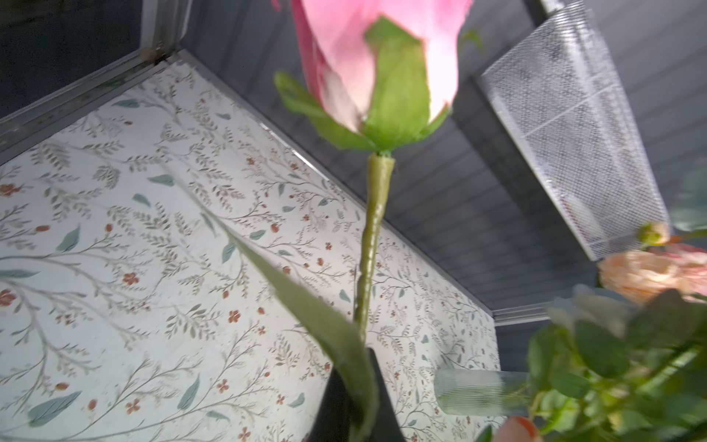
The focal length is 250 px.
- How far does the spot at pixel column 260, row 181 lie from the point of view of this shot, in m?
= 0.460
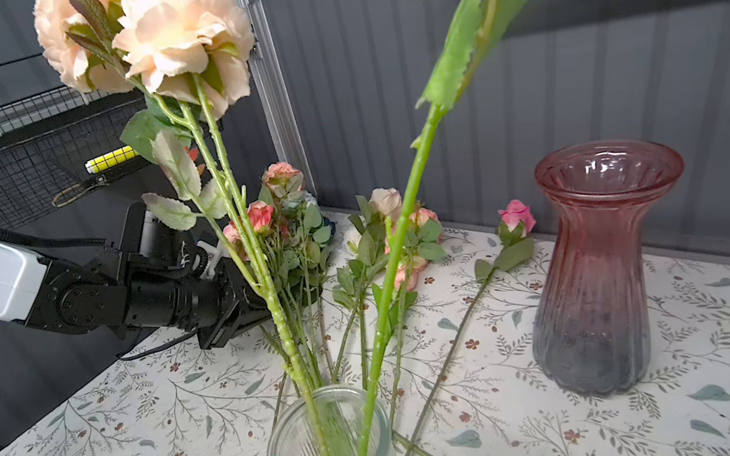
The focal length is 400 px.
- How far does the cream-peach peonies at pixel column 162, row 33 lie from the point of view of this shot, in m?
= 0.222
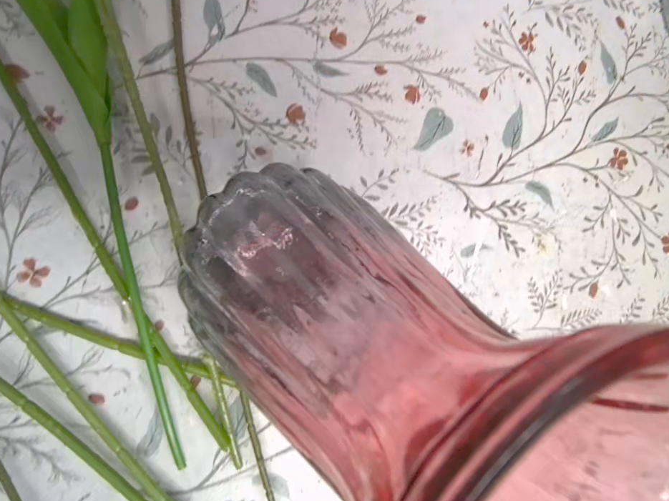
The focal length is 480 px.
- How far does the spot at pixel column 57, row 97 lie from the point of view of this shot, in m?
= 0.269
